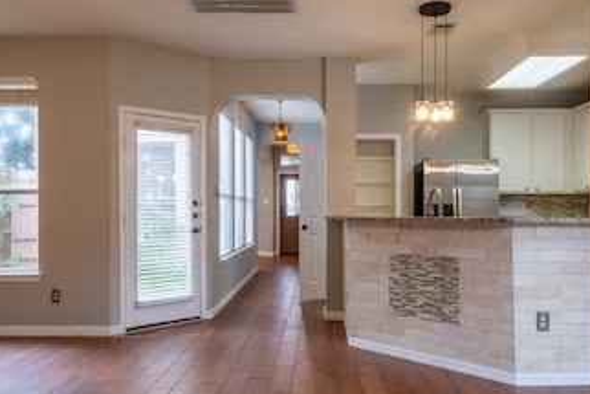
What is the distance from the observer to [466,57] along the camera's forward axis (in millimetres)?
5180

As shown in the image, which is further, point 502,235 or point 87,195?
point 87,195

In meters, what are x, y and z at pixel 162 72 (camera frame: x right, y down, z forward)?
(-1.27, -1.20, 4.95)

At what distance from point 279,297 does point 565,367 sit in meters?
3.86

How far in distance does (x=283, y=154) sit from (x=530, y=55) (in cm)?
793

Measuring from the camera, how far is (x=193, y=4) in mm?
3807

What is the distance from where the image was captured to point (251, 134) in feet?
29.7

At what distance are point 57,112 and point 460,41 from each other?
3745mm

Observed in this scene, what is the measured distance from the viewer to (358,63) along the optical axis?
5375 millimetres

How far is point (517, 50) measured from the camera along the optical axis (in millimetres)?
4515

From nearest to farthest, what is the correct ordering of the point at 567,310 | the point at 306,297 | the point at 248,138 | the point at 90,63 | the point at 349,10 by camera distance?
the point at 567,310
the point at 349,10
the point at 90,63
the point at 306,297
the point at 248,138

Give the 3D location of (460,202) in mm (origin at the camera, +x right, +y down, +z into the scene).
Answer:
(2026, 69, 6074)

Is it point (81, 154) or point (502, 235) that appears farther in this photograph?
point (81, 154)

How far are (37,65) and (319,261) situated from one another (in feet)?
12.2

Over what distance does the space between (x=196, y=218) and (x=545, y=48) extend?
3.64 meters

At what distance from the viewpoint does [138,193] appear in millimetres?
4834

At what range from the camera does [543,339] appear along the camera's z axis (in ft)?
10.6

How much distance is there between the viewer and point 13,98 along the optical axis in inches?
187

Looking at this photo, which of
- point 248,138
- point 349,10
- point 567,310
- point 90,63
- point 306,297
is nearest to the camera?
point 567,310

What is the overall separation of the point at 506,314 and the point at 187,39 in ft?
11.5

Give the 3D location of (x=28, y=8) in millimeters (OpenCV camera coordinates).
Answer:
(-2026, -1441, 3981)

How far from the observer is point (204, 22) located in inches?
165

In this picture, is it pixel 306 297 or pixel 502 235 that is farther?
pixel 306 297
